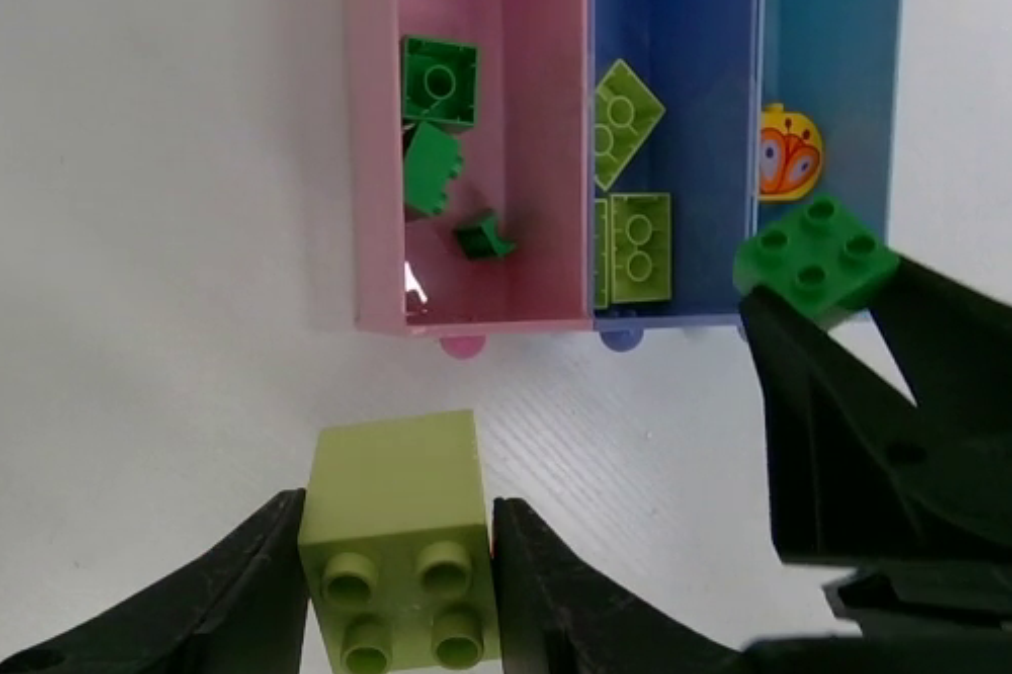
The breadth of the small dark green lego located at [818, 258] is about 0.036 m.
